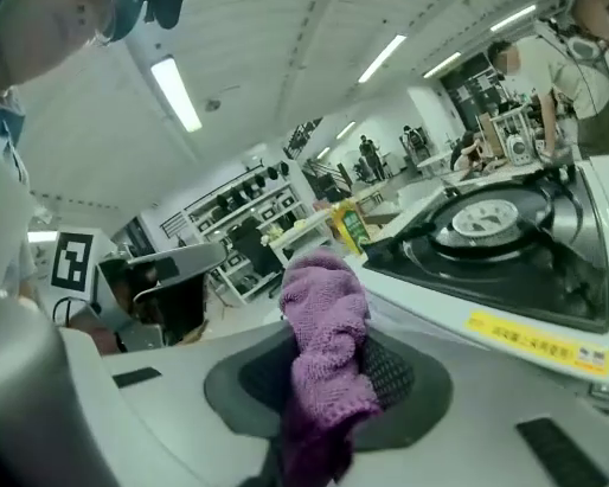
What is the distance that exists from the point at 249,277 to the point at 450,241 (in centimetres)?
347.4

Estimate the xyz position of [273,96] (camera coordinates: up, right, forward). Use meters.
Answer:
(2.641, -0.659, 2.679)

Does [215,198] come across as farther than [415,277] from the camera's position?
Yes

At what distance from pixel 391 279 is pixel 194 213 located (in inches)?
141.65

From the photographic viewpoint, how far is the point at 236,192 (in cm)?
302.3

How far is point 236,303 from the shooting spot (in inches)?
138.57

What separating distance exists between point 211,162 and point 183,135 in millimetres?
1156

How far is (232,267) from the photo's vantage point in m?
3.253

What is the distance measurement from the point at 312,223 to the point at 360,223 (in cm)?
158.1

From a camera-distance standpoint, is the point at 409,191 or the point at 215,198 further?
the point at 215,198

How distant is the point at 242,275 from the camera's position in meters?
3.359

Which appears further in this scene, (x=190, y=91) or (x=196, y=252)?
(x=190, y=91)

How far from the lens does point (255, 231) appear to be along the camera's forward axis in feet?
9.446

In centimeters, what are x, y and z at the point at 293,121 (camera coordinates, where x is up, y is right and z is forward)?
(285.5, -34.1, 370.2)

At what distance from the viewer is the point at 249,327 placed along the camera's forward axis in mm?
2361

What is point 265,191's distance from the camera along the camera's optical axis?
10.702 feet

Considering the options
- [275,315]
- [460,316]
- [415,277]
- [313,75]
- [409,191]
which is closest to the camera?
[460,316]

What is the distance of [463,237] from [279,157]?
4.152 metres

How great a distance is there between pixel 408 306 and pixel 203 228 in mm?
3515

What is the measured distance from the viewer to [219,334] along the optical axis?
8.751 ft

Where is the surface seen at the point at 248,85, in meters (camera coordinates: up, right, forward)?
(2.332, -0.936, 2.119)

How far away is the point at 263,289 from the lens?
339.1cm

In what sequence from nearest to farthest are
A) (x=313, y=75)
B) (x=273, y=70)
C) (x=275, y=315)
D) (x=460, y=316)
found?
(x=460, y=316) → (x=275, y=315) → (x=273, y=70) → (x=313, y=75)
